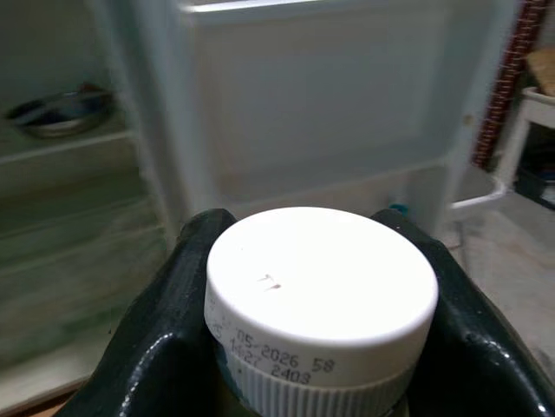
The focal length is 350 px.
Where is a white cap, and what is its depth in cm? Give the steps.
Position in the image: (323, 297)
Edges: (205, 312), (433, 312)
Apparent size = 433 − 205 = 228 px
Physical size ≈ 3.8 cm
Depth = focal length × physical size ÷ apparent size = 350 × 3.8 ÷ 228 = 5.8 cm
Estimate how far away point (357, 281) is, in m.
0.059
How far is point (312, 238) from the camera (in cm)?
6.7
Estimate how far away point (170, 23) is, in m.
0.322
